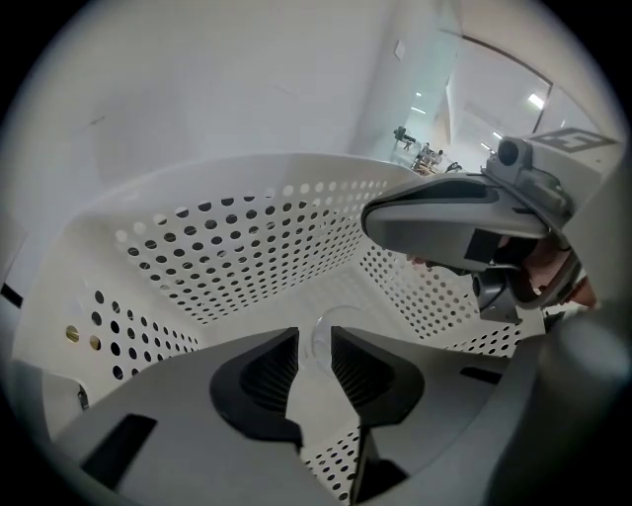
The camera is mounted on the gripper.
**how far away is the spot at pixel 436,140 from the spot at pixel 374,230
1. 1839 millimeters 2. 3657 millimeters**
2.

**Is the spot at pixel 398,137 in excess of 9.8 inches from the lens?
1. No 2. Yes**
2.

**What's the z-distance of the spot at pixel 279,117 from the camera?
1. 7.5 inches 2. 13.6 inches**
2.

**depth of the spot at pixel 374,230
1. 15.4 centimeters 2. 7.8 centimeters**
2.

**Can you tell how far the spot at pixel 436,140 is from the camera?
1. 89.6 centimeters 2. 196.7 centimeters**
2.

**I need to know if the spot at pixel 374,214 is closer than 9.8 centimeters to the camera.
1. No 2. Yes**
2.

